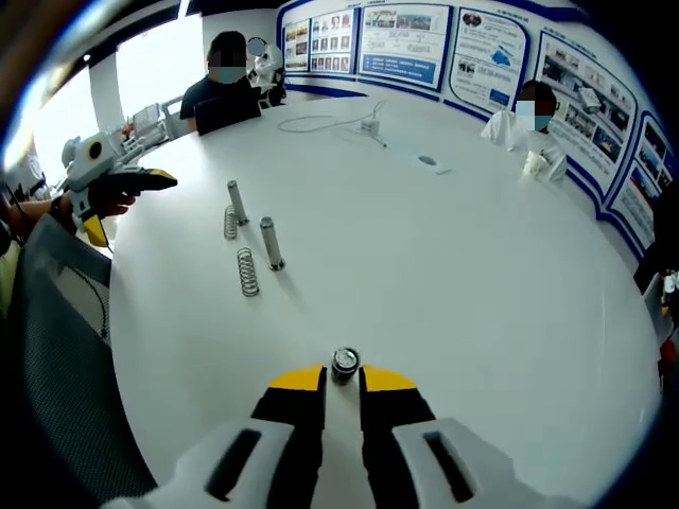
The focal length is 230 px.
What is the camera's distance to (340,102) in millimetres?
775

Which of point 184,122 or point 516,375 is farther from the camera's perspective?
point 184,122

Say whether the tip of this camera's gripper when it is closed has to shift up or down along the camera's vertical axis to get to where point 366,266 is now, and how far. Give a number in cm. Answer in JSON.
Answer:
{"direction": "up", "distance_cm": 5.7}

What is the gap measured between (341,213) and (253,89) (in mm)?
628

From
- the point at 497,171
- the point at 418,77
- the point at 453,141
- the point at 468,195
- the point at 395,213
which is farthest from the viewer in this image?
the point at 418,77

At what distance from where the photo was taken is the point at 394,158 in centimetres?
39.8

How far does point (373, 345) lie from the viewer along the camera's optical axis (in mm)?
172

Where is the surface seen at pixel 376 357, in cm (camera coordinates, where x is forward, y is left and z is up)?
(16.5, -2.6, -7.6)

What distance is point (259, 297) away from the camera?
7.64 inches

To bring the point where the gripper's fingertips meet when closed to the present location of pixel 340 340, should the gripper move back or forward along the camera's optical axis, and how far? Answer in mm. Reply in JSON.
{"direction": "forward", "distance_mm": 48}

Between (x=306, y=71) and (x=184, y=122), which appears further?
(x=306, y=71)

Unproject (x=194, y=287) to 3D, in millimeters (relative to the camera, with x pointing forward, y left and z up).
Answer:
(194, 153, -27)

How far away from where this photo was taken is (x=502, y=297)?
0.674ft

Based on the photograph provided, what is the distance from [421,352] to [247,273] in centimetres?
17.9

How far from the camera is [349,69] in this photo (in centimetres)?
212.6

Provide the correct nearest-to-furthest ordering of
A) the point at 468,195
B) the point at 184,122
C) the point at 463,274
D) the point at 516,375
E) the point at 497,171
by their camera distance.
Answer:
the point at 516,375, the point at 463,274, the point at 468,195, the point at 497,171, the point at 184,122

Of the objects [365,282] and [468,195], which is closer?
[365,282]

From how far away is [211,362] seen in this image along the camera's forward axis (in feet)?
0.492

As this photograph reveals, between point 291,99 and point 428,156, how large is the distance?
437.2 cm

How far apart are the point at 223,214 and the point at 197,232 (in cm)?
4.4

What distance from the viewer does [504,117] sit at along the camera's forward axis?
2.458ft

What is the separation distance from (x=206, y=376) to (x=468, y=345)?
23.0cm

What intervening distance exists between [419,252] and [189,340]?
0.252 meters

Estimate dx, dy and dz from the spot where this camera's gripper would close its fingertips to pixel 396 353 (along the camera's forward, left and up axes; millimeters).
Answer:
(43, -39, -13)

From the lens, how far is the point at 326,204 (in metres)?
0.287

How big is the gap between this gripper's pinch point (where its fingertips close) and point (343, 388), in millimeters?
40

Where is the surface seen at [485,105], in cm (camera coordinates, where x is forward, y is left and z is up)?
(128.9, -124.2, 136.7)
